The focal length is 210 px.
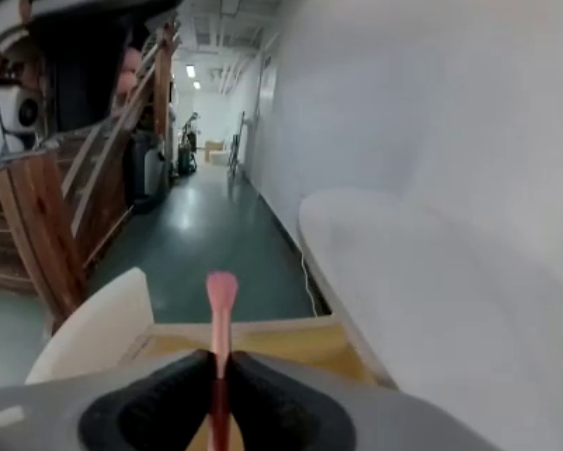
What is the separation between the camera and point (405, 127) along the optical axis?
86.7 cm

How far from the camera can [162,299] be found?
1.017 m

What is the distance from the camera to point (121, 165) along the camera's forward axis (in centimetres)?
139.6

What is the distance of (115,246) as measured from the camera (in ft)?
4.101

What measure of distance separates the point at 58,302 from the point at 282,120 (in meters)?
2.599

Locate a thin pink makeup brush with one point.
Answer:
(222, 308)

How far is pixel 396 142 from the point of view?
0.917m

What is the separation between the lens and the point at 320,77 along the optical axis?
5.151 feet

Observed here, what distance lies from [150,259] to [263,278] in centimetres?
81.8

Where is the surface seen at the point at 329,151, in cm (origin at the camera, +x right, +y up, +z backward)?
(33.5, 50.3, -146.1)

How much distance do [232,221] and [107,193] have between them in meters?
1.210

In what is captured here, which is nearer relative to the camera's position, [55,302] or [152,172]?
[55,302]

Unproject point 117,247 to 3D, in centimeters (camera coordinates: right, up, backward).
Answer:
(-120.0, -15.0, -124.8)

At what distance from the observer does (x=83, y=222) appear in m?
0.876

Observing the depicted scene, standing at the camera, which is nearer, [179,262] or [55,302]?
[55,302]

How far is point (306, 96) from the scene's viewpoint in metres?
1.825

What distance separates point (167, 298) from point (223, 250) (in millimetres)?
655
